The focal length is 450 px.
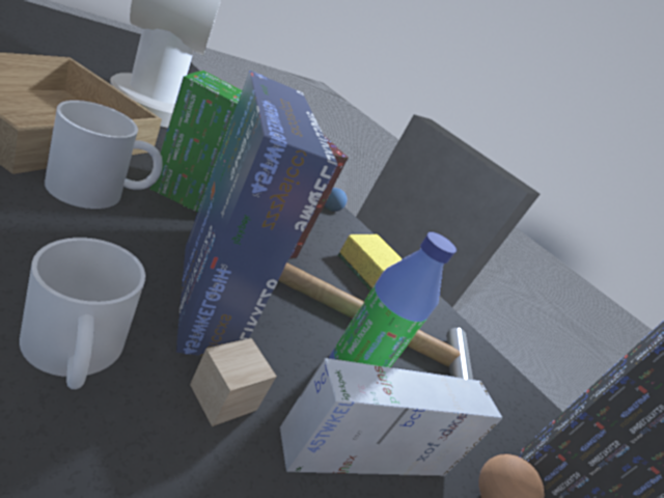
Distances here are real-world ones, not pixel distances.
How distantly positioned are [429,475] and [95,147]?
1.560 feet

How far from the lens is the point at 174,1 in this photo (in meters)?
0.688

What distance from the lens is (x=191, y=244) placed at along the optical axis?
0.502 meters

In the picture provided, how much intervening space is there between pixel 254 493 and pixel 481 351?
0.423 metres

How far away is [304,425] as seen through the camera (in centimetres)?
35.7

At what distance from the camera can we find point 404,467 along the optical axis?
0.407 m

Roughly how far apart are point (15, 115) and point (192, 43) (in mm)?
285

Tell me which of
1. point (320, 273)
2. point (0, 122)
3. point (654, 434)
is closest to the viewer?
point (654, 434)

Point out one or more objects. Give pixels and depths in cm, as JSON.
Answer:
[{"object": "bottle", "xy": [396, 306], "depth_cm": 42.1}, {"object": "box", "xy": [384, 421], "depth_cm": 35.4}, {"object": "mug", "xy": [92, 156], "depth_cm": 48.6}]

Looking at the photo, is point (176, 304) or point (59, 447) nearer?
point (59, 447)

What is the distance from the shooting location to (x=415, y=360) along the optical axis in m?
0.567

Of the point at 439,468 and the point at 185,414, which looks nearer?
the point at 185,414

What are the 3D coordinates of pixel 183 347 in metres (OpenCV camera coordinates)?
(-0.135, 0.089, 0.410)

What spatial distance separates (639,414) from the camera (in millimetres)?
401

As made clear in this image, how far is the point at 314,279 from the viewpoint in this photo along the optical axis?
565mm

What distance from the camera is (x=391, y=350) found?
0.446m

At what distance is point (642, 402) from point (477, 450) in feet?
0.552

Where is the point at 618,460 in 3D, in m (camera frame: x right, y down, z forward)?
(0.265, 0.195, 0.417)
